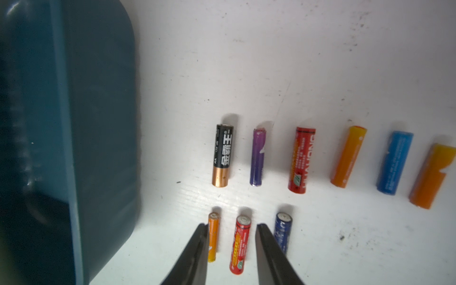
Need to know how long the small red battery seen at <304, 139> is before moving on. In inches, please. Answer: 1.8 inches.
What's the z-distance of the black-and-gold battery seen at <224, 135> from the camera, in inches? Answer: 4.8 inches.
